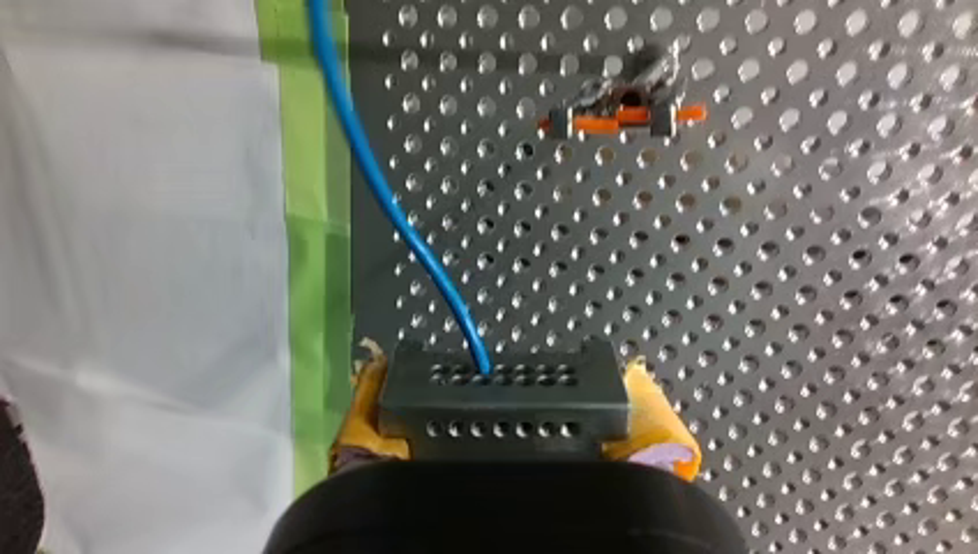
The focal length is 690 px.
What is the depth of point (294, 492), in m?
0.480
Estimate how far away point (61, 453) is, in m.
0.567
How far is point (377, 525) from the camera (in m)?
0.079
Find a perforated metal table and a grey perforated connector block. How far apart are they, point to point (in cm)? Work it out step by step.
Perforated metal table: pixel (808, 287), depth ≈ 33.7 cm
Grey perforated connector block: pixel (503, 391), depth ≈ 11.6 cm
Difference in the image plane ≈ 15.2 cm
Depth difference = 33.7 - 11.6 = 22.1 cm
Total distance = sqrt(difference in the image plane^2 + depth difference^2) = sqrt(15.2^2 + 22.1^2) = 26.8 cm
